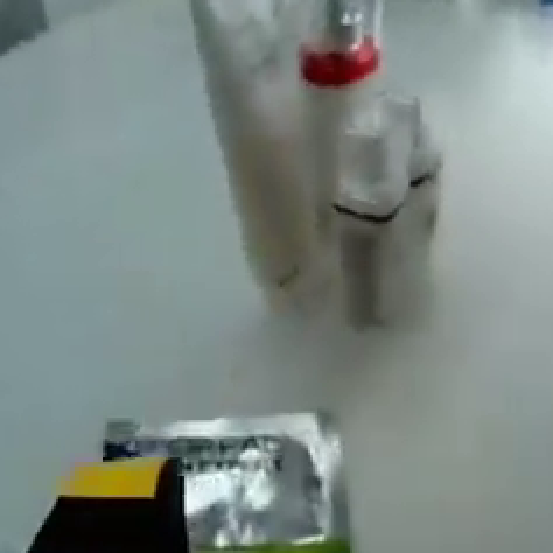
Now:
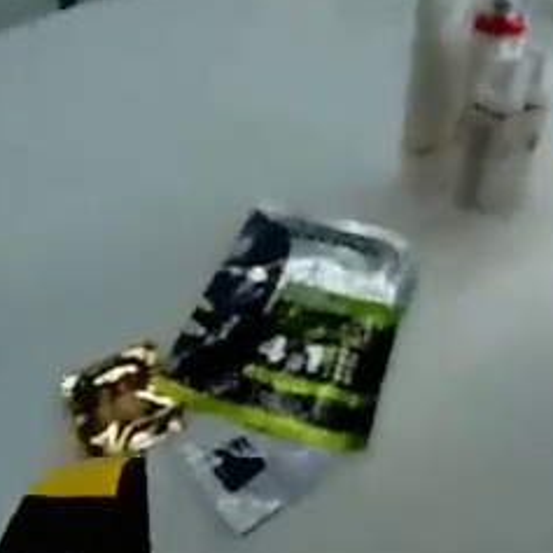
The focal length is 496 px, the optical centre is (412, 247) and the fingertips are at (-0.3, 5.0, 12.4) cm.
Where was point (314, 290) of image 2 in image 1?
[231, 552]
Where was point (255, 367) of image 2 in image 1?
out of view
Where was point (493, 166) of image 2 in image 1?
[388, 277]
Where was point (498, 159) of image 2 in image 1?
[392, 268]
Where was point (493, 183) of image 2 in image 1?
[392, 290]
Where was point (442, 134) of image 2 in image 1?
[303, 240]
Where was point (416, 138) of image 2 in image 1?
[272, 267]
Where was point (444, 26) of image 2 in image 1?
[262, 95]
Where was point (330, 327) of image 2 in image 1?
out of view
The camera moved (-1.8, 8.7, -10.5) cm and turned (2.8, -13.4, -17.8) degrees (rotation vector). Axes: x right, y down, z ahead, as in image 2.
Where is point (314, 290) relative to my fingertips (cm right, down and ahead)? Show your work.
Match in image 1: (231, 552)
Lens distortion: too large to triangulate
Estimated depth ≈ 28.5 cm
Right of the camera = (x − centre x) × depth / focal length = (314 − 412) × 28.5 / 496 = -5.6 cm
Down from the camera = (y − centre y) × depth / focal length = (290 − 247) × 28.5 / 496 = 2.5 cm
From the fingertips = (right, down, depth) − fingertips = (-5.6, 2.5, 28.5) − (-0.3, 5.0, 12.4) = (-5.3, -2.5, 16.1) cm
Between the fingers? no
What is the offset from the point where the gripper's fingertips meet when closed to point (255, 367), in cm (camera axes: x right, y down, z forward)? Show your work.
Match in image 1: out of view, so can't triangulate
Estimated depth ≈ 24.1 cm
Right of the camera ≈ -8.1 cm
Down from the camera ≈ 6.2 cm
From the fingertips = (right, down, depth) − fingertips = (-8.1, 6.2, 24.1) − (-0.3, 5.0, 12.4) = (-7.8, 1.2, 11.7) cm
Between the fingers? no
